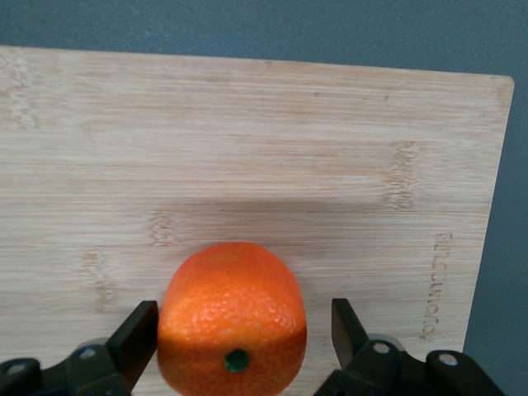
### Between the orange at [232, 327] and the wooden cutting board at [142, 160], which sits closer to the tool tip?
orange

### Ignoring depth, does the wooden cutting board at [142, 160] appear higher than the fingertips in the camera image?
yes

